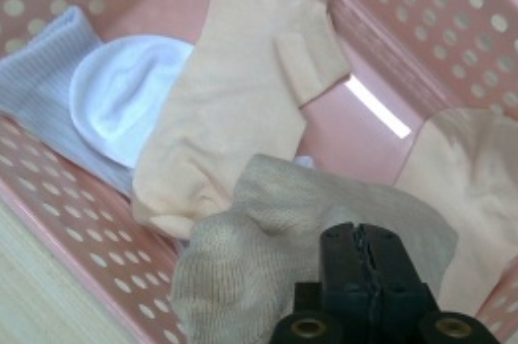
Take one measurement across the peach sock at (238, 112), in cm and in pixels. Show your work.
Physical size ~ 7.9 cm
Edges: (176, 84), (298, 140)
Size in pixels = sqrt((298 - 176)**2 + (140 - 84)**2) = 134 px
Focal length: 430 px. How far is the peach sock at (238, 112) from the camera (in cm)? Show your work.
Depth = focal length * physical size / size in pixels = 430 * 7.9 / 134 = 25.4 cm
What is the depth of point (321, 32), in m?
0.250
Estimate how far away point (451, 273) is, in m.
0.244
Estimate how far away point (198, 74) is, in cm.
24.6
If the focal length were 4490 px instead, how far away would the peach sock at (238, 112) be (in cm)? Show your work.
Depth = focal length * physical size / size in pixels = 4490 * 7.9 / 134 = 264.7 cm
